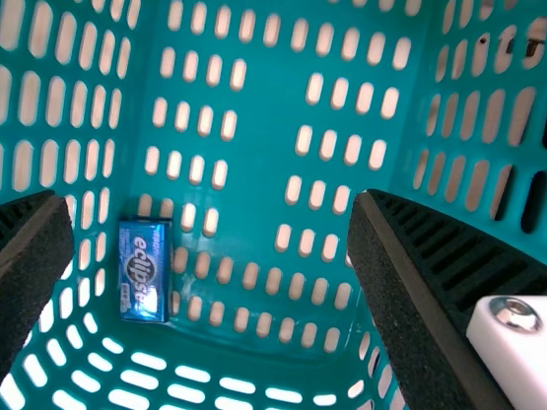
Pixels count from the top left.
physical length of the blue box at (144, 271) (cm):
8
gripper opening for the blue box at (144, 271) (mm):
37
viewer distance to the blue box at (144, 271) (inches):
11
